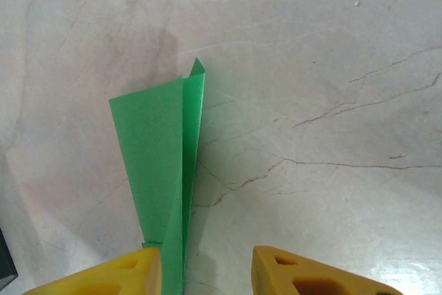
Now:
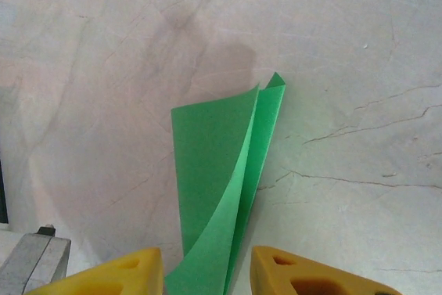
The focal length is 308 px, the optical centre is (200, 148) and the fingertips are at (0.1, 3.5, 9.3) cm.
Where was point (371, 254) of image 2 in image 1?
[382, 244]
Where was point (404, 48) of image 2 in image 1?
[407, 1]
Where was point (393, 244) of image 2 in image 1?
[408, 231]
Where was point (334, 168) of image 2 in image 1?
[332, 152]
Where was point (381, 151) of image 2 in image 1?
[385, 129]
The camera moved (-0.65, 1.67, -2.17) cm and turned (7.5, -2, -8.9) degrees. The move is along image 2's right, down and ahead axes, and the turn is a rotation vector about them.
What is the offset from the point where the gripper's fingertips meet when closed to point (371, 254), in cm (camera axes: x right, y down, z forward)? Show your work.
In image 1: (382, 244)
Lens distortion: small
With the camera's turn undone = (382, 244) rotated by (-7.5, 2, 8.9) degrees = (386, 324)
Disparity in y = 324 − 254 = 70 px
Pixels from centre = 324 − 148 = 176 px
Depth = (focal length × move down − pixels from centre × move ahead) ÷ disparity = (308 × 1.67 − 176 × (-2.17)) ÷ 70 = (514.36 − (-381.92)) ÷ 70 = 896.28 ÷ 70 = 12.8 cm
Right of the camera = (x − centre x) × depth ÷ focal length = (371 − 200) × 12.8 ÷ 308 = 7.1 cm
Down from the camera = (y − centre y) × depth ÷ focal length = (254 − 148) × 12.8 ÷ 308 = 4.4 cm
From the fingertips = (right, down, depth) − fingertips = (7.1, 4.4, 12.8) − (0.1, 3.5, 9.3) = (7.0, 0.9, 3.5) cm
Would closing now pinch that exact spot? no
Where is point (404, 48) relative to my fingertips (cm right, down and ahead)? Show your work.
In image 1: (407, 1)
Lens distortion: small
With the camera's turn undone = (407, 1) rotated by (-7.5, 2, 8.9) degrees = (430, 78)
Disparity in y = 78 − 48 = 30 px
Pixels from centre = 78 − 148 = -70 px
Depth = (focal length × move down − pixels from centre × move ahead) ÷ disparity = (308 × 1.67 − (-70) × (-2.17)) ÷ 30 = (514.36 − 151.9) ÷ 30 = 362.46 ÷ 30 = 12.1 cm
Right of the camera = (x − centre x) × depth ÷ focal length = (404 − 200) × 12.1 ÷ 308 = 8.0 cm
Down from the camera = (y − centre y) × depth ÷ focal length = (48 − 148) × 12.1 ÷ 308 = -3.9 cm
From the fingertips = (right, down, depth) − fingertips = (8.0, -3.9, 12.1) − (0.1, 3.5, 9.3) = (7.9, -7.4, 2.8) cm
Would closing now pinch that exact spot? no
